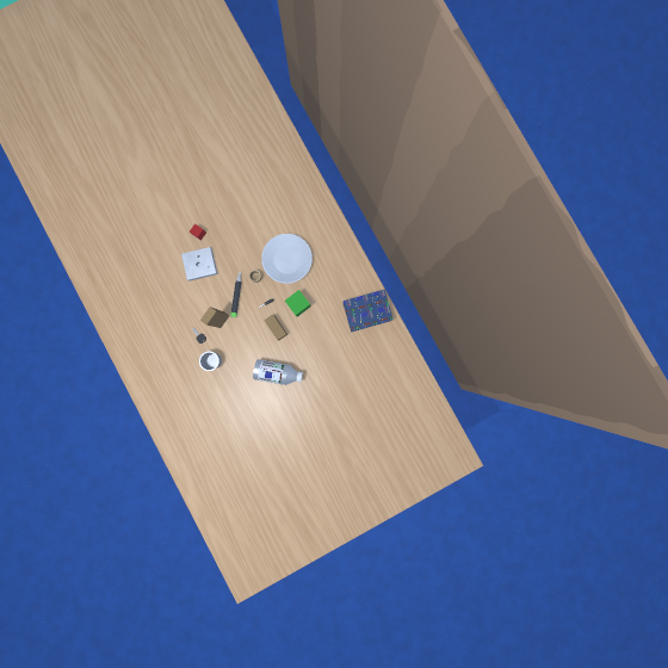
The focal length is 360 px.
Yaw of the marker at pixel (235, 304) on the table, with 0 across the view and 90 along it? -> ~83 degrees
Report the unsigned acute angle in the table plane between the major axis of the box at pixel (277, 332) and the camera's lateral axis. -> ~56 degrees
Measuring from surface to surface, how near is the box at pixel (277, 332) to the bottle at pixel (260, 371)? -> ~64 mm
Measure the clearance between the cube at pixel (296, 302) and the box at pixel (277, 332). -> ~50 mm
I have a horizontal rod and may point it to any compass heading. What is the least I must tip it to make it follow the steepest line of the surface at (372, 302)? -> ~0 degrees
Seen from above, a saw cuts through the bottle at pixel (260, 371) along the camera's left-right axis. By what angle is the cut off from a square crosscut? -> ~81 degrees
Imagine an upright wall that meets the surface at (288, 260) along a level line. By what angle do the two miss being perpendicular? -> ~0 degrees
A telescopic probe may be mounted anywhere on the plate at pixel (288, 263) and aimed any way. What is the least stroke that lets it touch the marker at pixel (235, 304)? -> ~73 mm
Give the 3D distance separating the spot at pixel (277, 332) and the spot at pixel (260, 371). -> ~123 mm
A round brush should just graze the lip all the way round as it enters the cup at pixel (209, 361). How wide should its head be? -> ~49 mm
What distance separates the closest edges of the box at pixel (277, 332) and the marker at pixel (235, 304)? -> ~88 mm
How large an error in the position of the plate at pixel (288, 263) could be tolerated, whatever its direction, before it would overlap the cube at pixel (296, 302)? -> ~31 mm
